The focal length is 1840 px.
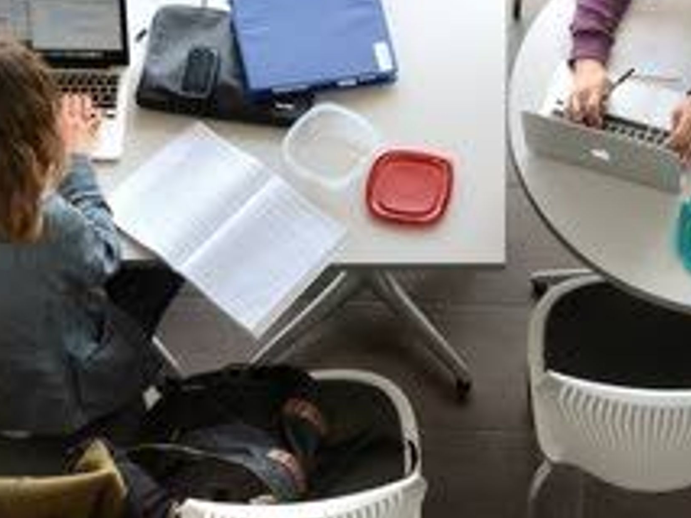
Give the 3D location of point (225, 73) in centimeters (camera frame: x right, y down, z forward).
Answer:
(-23, -36, 356)

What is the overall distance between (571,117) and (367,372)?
2.24ft

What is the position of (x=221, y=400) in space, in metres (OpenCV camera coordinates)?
(-0.24, 0.27, 3.58)

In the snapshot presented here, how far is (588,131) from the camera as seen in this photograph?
3347 mm

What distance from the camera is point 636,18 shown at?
3572 millimetres

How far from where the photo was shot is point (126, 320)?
350cm

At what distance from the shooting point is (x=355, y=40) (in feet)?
11.9

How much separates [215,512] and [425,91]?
961 millimetres

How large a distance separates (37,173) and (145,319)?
1.94 feet

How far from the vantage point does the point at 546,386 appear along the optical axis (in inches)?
132

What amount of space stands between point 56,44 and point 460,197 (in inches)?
33.3

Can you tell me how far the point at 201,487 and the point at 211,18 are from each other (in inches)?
36.7

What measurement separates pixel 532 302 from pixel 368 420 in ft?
2.48

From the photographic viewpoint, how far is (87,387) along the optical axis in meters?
3.42

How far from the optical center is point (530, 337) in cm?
356

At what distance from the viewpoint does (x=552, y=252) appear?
4278mm

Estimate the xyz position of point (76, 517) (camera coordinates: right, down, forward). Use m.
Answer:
(-0.45, 0.43, 3.11)

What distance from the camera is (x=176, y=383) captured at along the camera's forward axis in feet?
11.9
